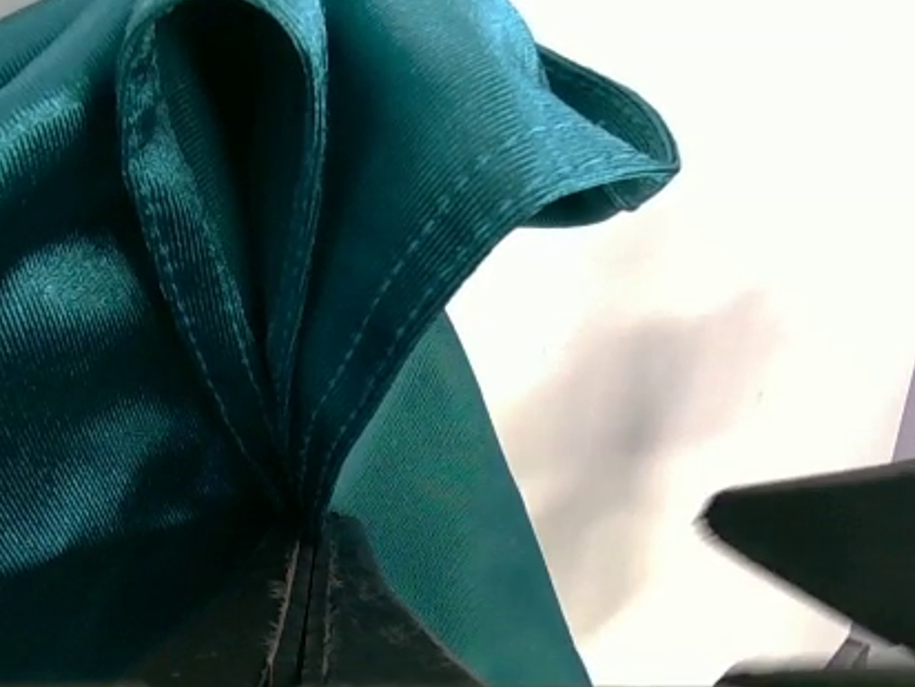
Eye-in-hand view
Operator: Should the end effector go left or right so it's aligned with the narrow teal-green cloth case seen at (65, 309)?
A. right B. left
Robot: B
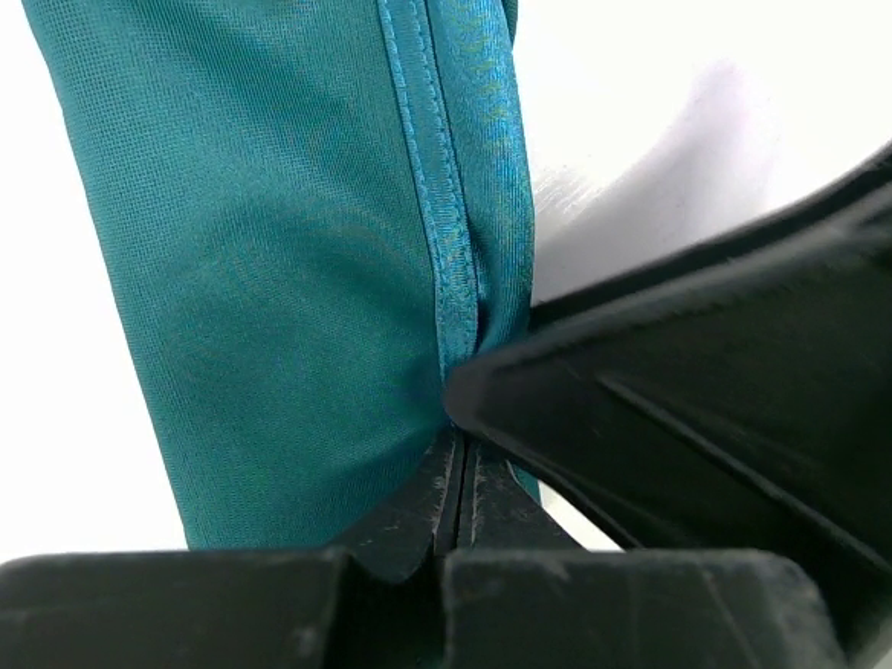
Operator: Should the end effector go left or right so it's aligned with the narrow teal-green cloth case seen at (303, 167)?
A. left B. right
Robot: A
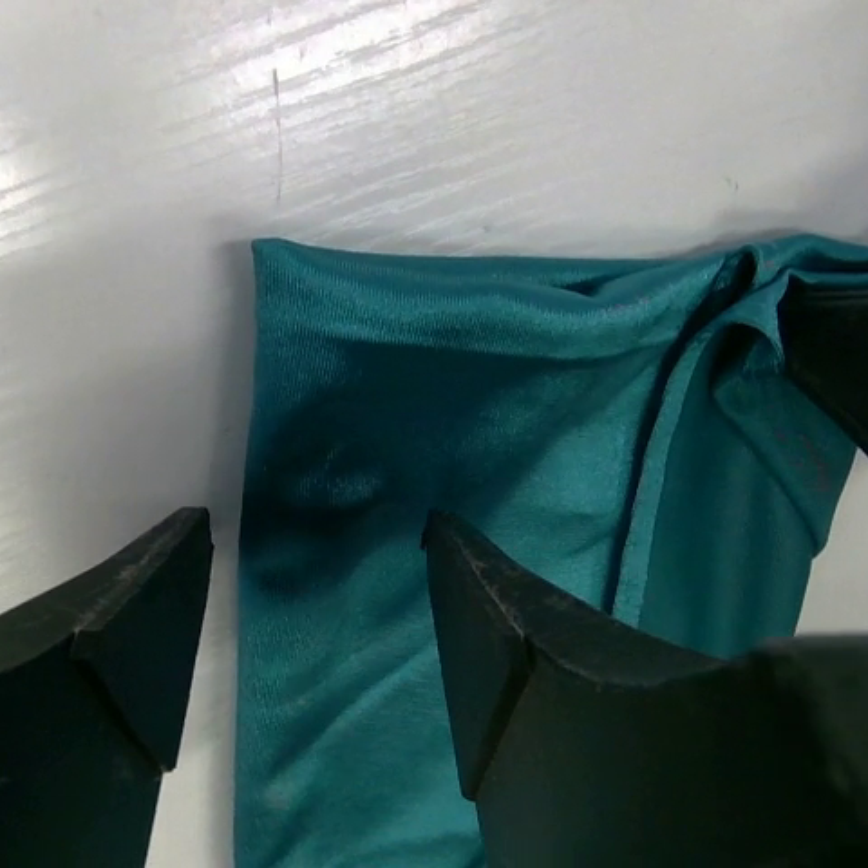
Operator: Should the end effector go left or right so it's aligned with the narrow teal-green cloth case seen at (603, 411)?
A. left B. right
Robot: B
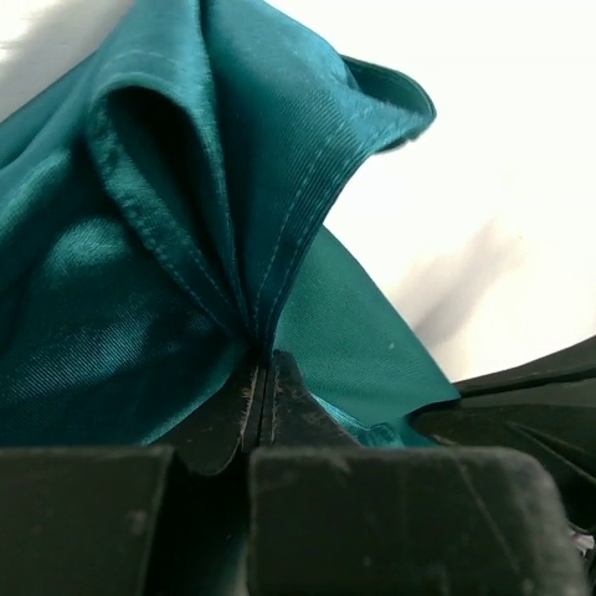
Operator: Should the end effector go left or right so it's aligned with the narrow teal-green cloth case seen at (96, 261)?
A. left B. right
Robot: A
